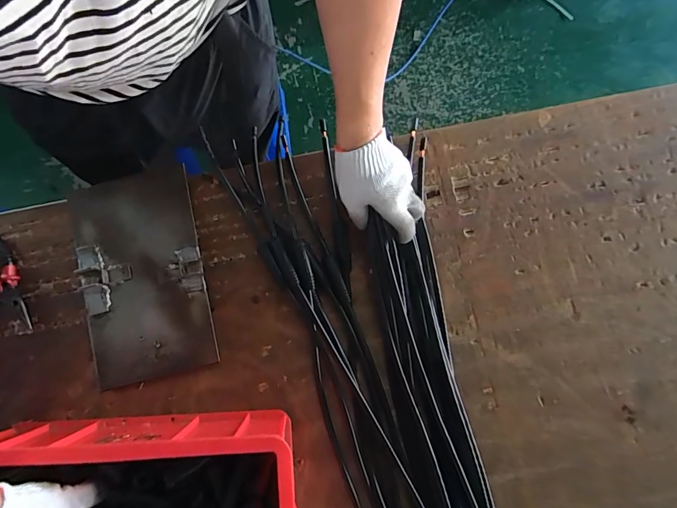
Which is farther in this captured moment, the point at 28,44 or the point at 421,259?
the point at 421,259

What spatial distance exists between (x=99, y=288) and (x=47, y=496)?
257mm

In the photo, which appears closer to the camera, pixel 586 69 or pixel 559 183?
pixel 559 183

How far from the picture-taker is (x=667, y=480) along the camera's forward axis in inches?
22.16

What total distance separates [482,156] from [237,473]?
1.806 ft

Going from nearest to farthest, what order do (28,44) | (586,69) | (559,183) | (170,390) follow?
1. (28,44)
2. (170,390)
3. (559,183)
4. (586,69)

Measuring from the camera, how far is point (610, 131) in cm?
64.7

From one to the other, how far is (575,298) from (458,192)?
218 mm

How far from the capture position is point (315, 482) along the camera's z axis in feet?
1.724

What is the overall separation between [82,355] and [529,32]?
1756 mm

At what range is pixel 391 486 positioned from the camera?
524 millimetres

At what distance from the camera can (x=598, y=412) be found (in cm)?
57.4

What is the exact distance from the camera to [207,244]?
0.568m

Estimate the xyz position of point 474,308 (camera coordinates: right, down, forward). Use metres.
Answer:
(0.190, 0.078, 0.581)

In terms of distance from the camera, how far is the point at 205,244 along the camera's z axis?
567mm

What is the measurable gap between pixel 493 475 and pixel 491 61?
1431 millimetres

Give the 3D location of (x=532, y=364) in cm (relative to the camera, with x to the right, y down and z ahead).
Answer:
(26.4, 15.4, 57.4)

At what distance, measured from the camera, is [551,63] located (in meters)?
1.509

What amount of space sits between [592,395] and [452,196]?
0.332 meters

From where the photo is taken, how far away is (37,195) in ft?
4.213

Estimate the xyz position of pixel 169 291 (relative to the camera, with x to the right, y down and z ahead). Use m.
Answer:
(-0.245, 0.054, 0.539)

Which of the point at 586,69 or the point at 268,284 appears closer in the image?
the point at 268,284

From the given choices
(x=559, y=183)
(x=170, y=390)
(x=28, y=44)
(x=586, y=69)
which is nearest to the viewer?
(x=28, y=44)
